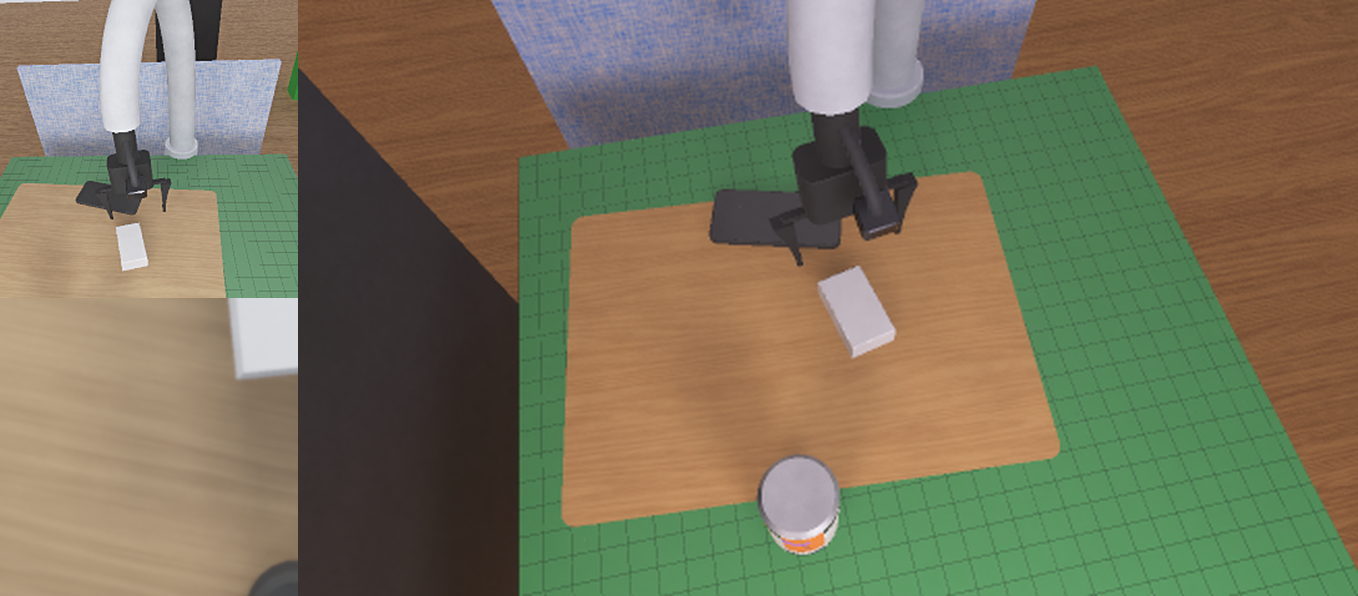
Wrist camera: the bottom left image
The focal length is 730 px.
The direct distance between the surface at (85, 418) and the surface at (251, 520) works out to 0.040 m.
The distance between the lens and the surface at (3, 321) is 0.146 m.
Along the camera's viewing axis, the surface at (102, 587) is 0.160 m out.
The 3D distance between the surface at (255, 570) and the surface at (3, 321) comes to 0.073 m.
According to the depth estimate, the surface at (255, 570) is 0.155 m from the camera.
